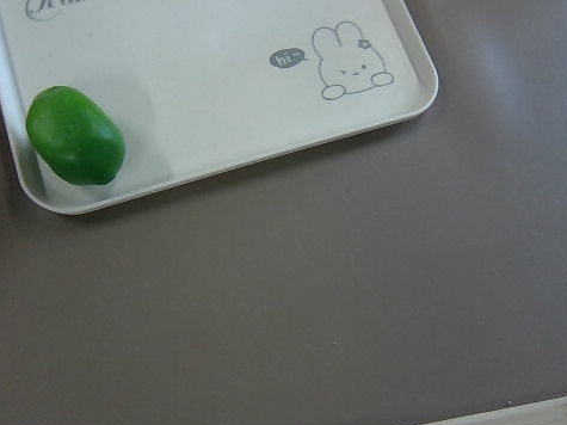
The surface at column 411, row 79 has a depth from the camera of 17.3 inches.
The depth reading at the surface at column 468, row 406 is 14.1 inches.
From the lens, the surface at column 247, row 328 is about 14.3 inches away.
